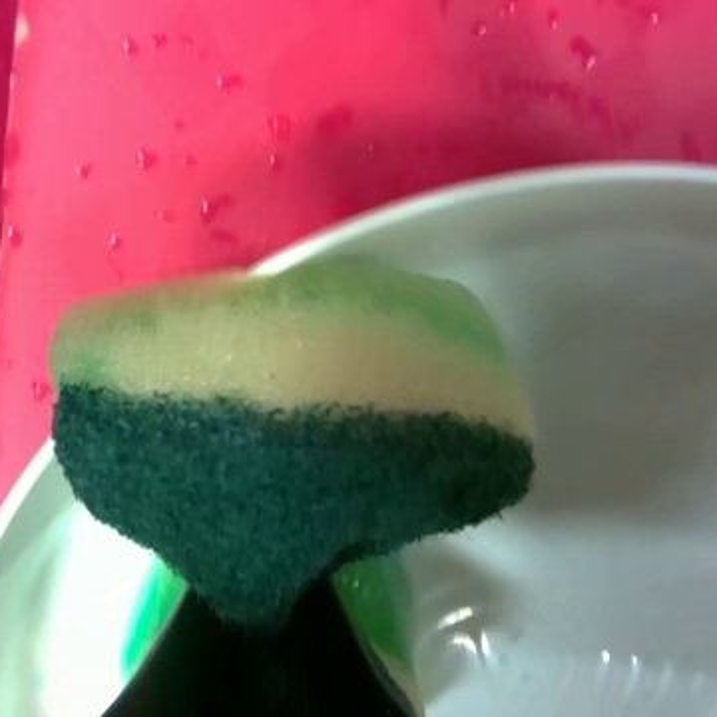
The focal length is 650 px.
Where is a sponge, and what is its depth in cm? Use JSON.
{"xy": [295, 417], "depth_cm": 7.2}
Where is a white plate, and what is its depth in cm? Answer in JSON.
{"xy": [676, 590], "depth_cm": 12.4}
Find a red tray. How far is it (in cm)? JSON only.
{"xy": [226, 120], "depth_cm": 9.4}
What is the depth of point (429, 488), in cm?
7.6
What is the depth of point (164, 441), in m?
0.072
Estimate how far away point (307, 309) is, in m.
0.079
